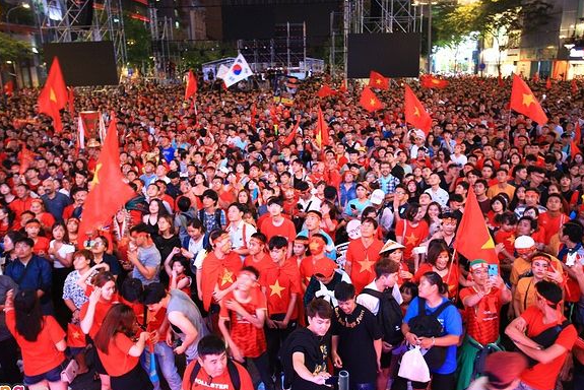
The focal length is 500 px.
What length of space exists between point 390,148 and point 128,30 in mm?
36810

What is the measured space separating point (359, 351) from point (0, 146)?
955cm

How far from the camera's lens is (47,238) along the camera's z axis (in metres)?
5.68

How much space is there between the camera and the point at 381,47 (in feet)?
57.9

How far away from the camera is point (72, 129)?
1295 centimetres

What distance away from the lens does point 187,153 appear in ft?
32.0

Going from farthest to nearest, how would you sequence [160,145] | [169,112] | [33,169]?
1. [169,112]
2. [160,145]
3. [33,169]

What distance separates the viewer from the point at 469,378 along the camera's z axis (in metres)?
3.93

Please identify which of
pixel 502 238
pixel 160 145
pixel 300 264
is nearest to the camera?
pixel 300 264

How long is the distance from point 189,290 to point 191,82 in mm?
10702

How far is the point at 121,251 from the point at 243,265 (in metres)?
1.76

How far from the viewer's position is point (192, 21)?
77.4m

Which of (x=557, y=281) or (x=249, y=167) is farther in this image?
(x=249, y=167)

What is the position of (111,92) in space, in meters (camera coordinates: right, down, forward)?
(-8.43, -4.76, 23.11)

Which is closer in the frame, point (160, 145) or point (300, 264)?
point (300, 264)

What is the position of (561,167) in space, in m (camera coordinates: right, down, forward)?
(4.83, -0.50, 8.83)

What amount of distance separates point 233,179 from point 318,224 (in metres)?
2.76

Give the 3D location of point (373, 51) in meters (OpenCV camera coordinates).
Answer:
(2.92, -5.17, 17.73)

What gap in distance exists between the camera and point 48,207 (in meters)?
7.00

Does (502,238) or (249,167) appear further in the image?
(249,167)

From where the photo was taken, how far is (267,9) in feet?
140

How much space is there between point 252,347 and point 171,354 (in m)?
0.70

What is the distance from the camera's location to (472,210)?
436cm
